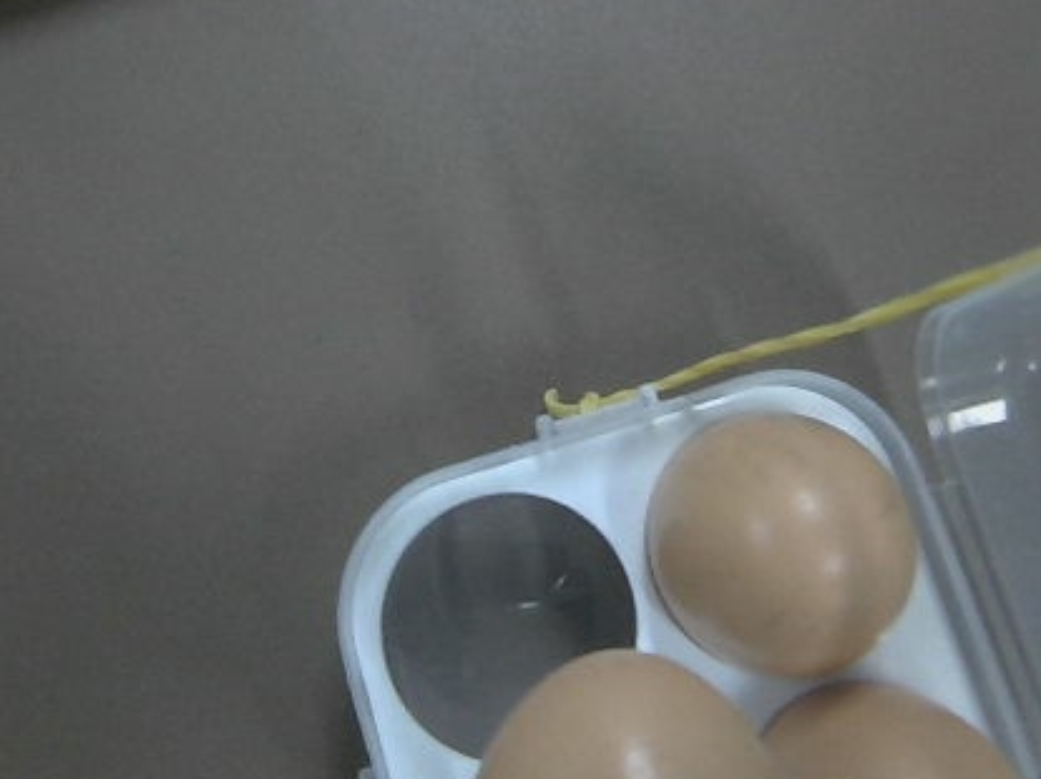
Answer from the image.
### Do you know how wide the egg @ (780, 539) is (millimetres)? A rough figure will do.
43

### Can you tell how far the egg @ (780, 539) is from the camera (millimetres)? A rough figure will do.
176

